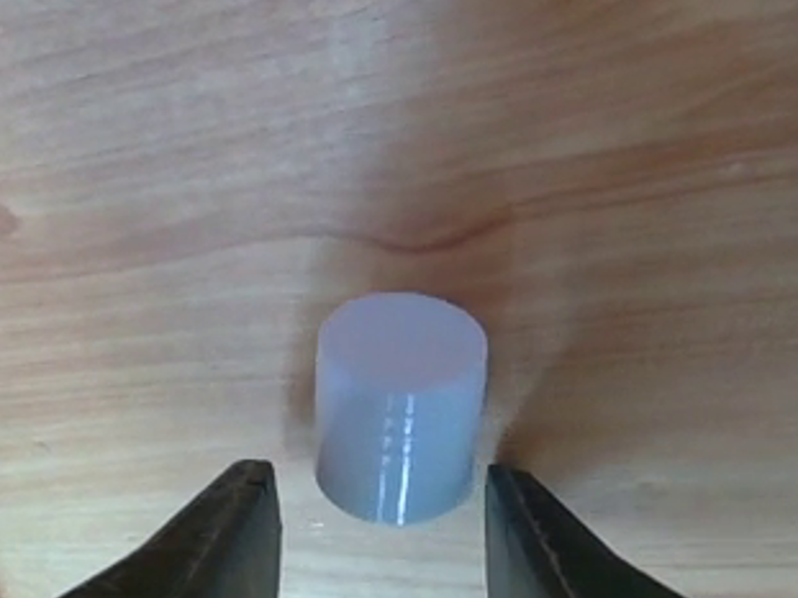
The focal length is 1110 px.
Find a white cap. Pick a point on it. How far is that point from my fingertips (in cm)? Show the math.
Where the fingertips would meet: pixel (349, 489), depth ≈ 14.9 cm
White cap: pixel (401, 347), depth ≈ 13.5 cm
Forward = object depth - fingertip depth = 13.5 - 14.9 = -1.4 cm
Right of the fingertips ≈ 0.7 cm
Down from the fingertips ≈ -1.9 cm
Straight-line distance = sqrt(forward^2 + right^2 + down^2) = sqrt((-1.4)^2 + 0.7^2 + (-1.9)^2) = 2.5 cm
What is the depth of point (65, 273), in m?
0.149
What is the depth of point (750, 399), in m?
0.130
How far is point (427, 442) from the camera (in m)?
0.138
